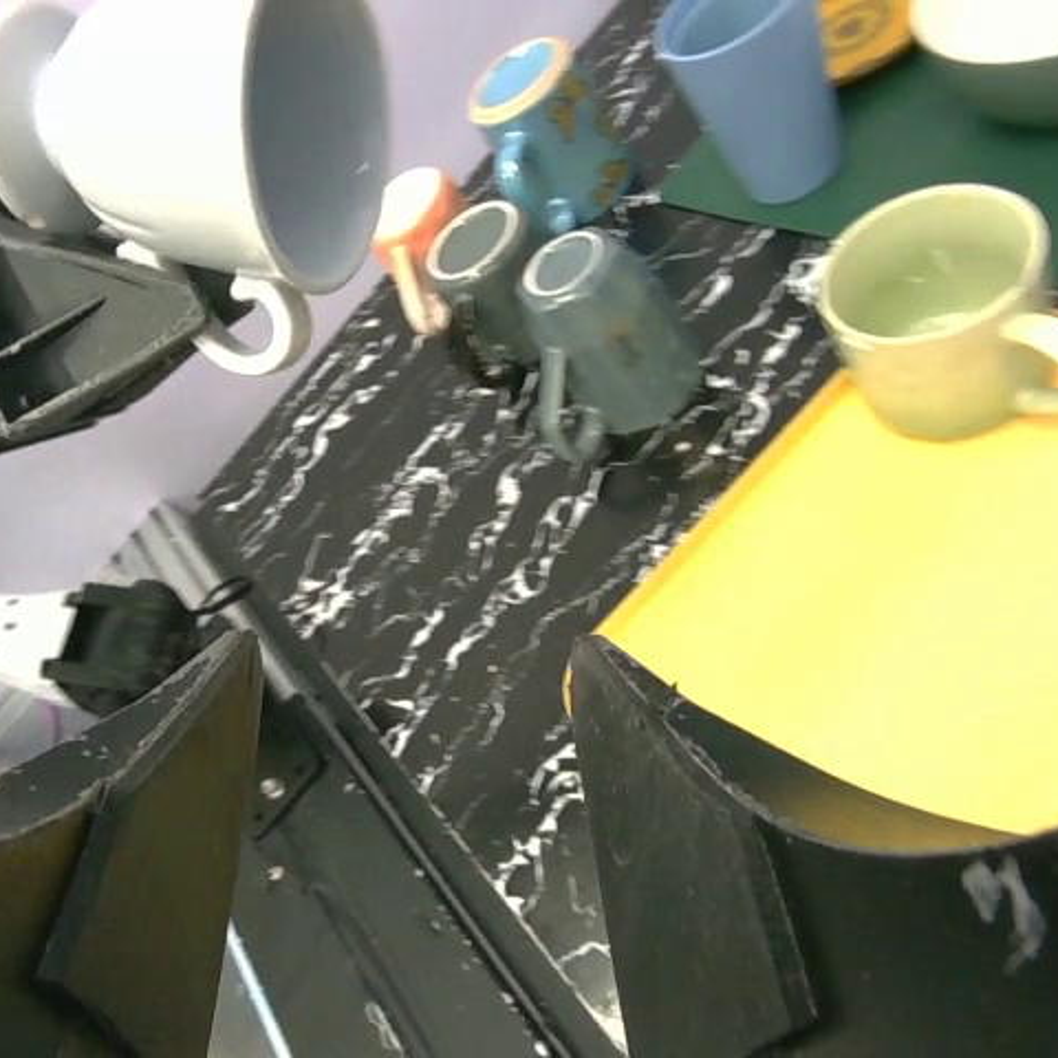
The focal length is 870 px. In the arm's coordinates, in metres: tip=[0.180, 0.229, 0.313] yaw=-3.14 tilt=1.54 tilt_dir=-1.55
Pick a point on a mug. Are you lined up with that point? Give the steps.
Mug: at (210, 133)
Spot straight below the gripper: (856, 962)
Offset right in the picture ≈ -0.023 m
Offset up in the picture ≈ 0.126 m
Picture right, in the arm's axes = (cos(yaw), sin(yaw)) = (cos(-3.14), sin(-3.14)) = (-1.000, -0.002)
Picture up, in the arm's axes = (-sin(yaw), cos(yaw)) = (0.002, -1.000)
Move = offset right × picture right + offset up × picture up = -0.023 × (-1.000, -0.002) + 0.126 × (0.002, -1.000) = (0.023, -0.126) m
Goal = tip + move = (0.180, 0.229) + (0.023, -0.126) = (0.203, 0.103) m
Distance to move = √(0.023² + (-0.126)²) = 0.128 m
Lined up (within 0.02 m)? 0.128 ≥ 0.02, so no
